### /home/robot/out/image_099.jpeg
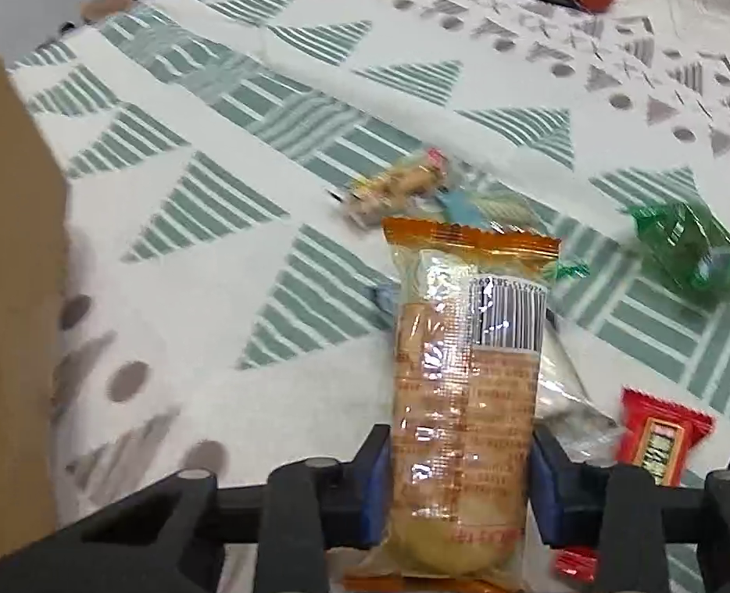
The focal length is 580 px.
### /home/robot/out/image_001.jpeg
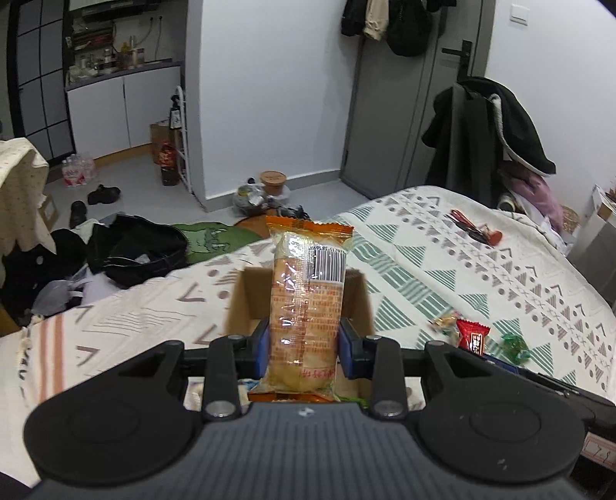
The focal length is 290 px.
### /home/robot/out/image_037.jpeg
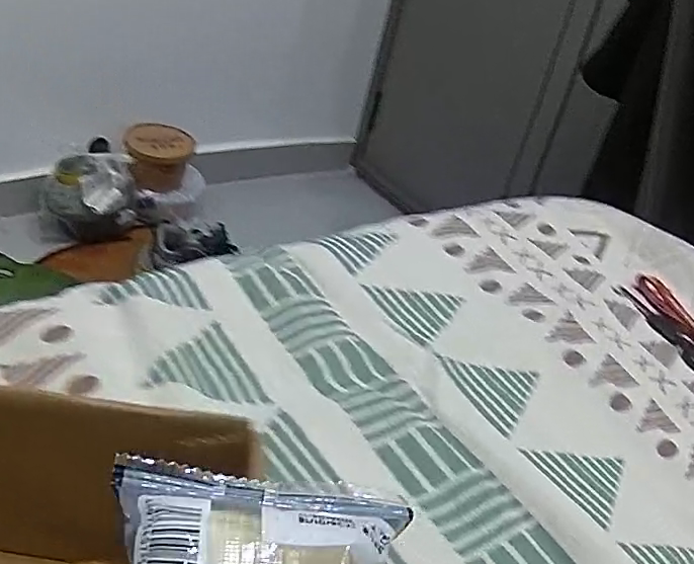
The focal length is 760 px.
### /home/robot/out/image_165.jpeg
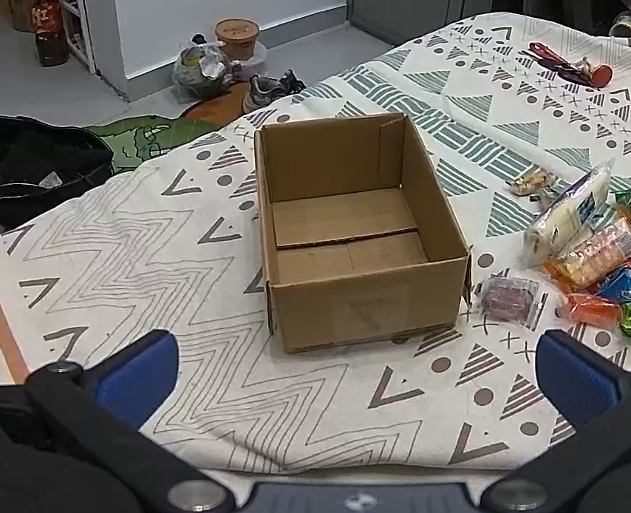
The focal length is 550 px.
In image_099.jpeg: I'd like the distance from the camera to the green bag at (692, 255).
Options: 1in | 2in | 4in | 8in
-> 8in
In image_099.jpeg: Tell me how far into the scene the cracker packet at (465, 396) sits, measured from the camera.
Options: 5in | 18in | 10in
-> 5in
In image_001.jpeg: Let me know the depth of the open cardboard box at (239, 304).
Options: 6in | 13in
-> 13in
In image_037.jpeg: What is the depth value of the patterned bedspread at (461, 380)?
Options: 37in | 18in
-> 18in
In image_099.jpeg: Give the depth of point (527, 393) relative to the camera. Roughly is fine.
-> 5in
